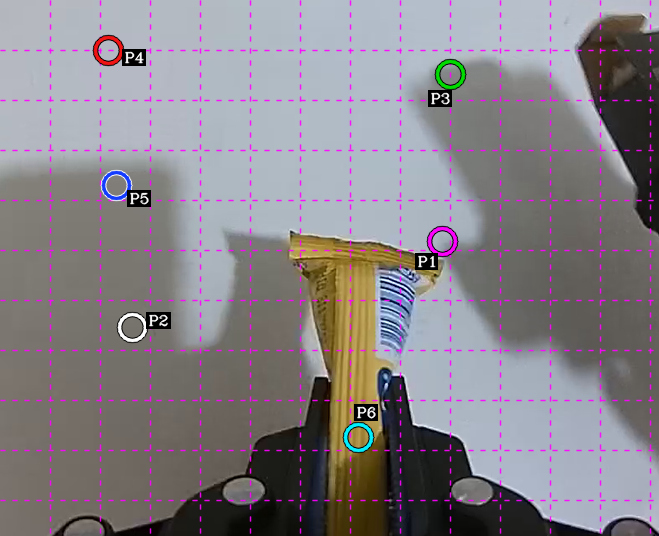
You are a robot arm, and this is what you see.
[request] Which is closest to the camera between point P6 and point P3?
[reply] point P6
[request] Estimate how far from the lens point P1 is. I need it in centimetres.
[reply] 20.6
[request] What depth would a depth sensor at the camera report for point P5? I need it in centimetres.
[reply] 19.2
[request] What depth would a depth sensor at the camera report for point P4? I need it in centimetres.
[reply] 21.5
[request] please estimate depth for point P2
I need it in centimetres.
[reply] 17.3
